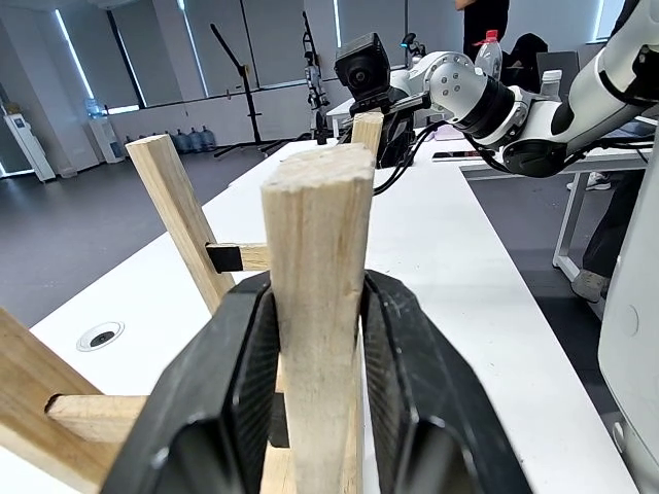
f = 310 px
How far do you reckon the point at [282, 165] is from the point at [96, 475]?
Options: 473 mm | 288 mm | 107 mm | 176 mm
176 mm
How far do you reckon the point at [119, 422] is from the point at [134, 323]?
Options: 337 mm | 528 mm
337 mm
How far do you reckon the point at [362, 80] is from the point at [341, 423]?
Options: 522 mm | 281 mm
281 mm
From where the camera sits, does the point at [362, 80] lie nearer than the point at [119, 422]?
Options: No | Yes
No
